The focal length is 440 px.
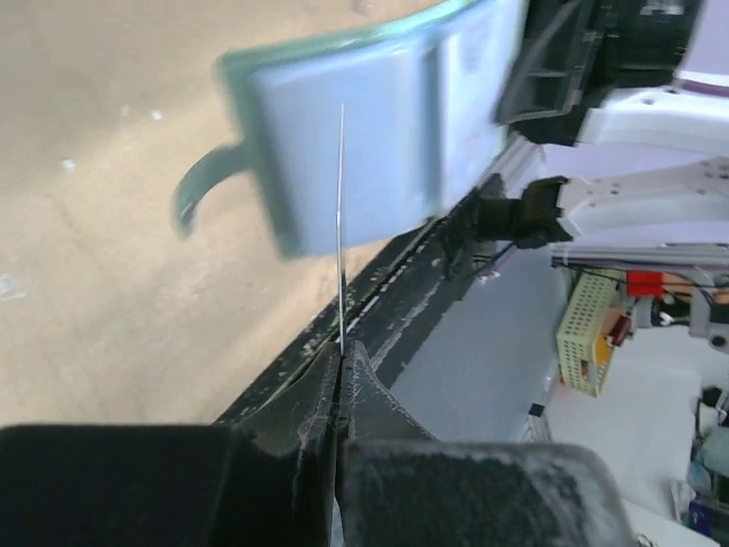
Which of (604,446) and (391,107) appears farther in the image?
(604,446)

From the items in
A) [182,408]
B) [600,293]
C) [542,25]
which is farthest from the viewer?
[600,293]

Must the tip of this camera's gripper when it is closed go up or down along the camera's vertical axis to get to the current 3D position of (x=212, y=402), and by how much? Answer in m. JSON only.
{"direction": "down", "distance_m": 0.082}

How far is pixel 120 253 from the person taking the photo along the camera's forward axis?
0.312m

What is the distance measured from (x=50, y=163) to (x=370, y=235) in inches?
8.60

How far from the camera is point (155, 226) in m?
0.330

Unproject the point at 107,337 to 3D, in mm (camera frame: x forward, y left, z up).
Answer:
(310, 185, -43)

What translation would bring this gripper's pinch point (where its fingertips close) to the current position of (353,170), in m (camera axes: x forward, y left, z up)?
(0.039, -0.001, 0.070)

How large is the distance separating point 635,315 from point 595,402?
5.747ft

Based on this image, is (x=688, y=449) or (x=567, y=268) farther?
(x=688, y=449)

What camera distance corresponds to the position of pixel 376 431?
8.0 cm

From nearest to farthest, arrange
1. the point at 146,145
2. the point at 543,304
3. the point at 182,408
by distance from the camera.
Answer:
the point at 146,145 < the point at 182,408 < the point at 543,304

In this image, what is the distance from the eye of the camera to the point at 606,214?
524 mm

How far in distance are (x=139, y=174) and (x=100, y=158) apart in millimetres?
27

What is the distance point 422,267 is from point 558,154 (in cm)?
46.4

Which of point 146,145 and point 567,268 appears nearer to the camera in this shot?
point 146,145

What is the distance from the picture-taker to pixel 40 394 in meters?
0.282

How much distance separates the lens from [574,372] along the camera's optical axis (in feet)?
3.397

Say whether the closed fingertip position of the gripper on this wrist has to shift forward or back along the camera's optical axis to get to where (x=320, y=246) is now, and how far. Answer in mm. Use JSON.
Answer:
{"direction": "forward", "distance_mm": 61}

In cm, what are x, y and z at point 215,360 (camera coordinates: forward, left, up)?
(37.7, 13.2, -7.1)

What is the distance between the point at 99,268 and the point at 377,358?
0.318 m

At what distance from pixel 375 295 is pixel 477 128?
1.085 feet

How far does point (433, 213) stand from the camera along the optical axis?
0.738 ft

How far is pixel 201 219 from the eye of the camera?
14.05 inches

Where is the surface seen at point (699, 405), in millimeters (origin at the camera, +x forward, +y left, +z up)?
(2777, -2092, -809)

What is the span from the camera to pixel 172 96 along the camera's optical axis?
0.331 meters

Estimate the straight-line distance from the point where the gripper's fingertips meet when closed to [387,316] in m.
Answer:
0.401
